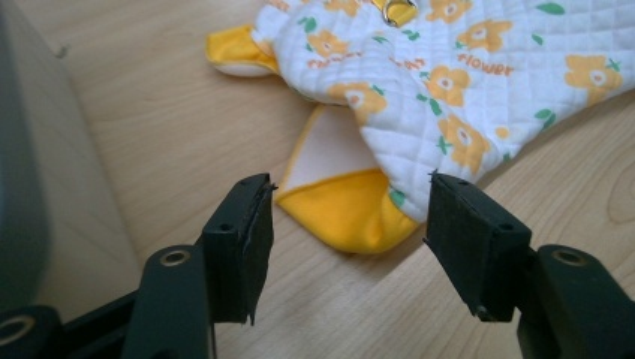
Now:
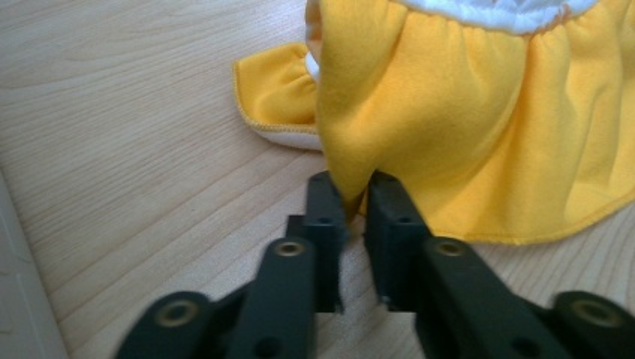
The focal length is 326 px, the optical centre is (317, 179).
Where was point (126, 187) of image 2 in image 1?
[184, 187]
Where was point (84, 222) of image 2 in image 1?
[157, 209]
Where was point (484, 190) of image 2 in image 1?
hidden
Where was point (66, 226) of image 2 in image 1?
[145, 212]
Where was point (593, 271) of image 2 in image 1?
hidden
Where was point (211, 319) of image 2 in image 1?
on the gripper
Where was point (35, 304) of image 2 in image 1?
[131, 255]
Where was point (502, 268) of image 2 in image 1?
hidden
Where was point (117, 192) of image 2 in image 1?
[178, 190]
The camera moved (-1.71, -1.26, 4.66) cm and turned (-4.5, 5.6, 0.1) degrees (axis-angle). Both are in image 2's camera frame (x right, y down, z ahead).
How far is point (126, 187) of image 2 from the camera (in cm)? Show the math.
Match in image 1: (184, 187)
Lens distortion: small
Without the rotation = (184, 187) rotated by (4.5, -5.6, -0.1) degrees = (145, 161)
Parallax in y = 161 - 187 = -26 px
Pixels from centre = 161 - 179 = -18 px
Depth = (focal length × move down - pixels from centre × move ahead) / parallax = (326 × (-1.26) - (-18) × 4.66) / (-26) = (-410.76 - (-83.88)) / (-26) = -326.88 / (-26) = 12.6 cm
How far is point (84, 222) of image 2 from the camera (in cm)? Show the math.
Match in image 1: (157, 209)
Lens distortion: small
Without the rotation = (157, 209) rotated by (4.5, -5.6, -0.1) degrees = (116, 185)
Parallax in y = 185 - 222 = -37 px
Pixels from centre = 185 - 179 = 6 px
Depth = (focal length × move down - pixels from centre × move ahead) / parallax = (326 × (-1.26) - 6 × 4.66) / (-37) = (-410.76 - 27.96) / (-37) = -438.72 / (-37) = 11.9 cm
